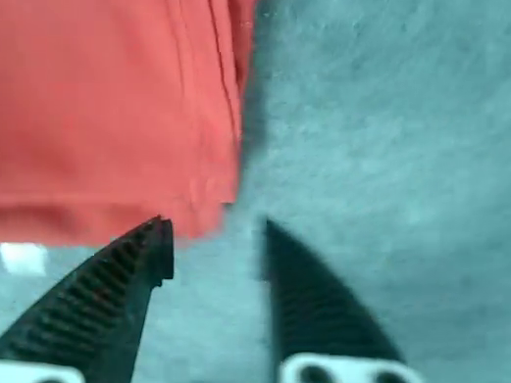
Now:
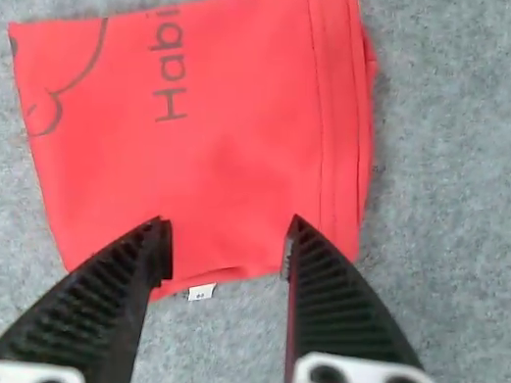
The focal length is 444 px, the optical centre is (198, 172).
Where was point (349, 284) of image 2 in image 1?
on the gripper
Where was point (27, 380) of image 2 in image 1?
on the gripper
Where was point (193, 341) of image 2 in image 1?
[291, 150]
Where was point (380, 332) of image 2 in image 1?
on the gripper
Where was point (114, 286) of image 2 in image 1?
on the gripper
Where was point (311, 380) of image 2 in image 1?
on the gripper
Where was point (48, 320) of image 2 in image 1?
on the gripper
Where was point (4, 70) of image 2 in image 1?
out of view
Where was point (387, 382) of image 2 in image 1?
on the gripper
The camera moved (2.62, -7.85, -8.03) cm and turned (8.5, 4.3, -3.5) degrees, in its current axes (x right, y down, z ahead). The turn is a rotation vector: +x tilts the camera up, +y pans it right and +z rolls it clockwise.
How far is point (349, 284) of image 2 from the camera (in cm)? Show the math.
In image 1: it moves with the camera, so can't triangulate
Depth by eye ≈ 10.3 cm
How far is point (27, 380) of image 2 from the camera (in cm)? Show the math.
In image 1: it moves with the camera, so can't triangulate
Depth by eye ≈ 7.4 cm
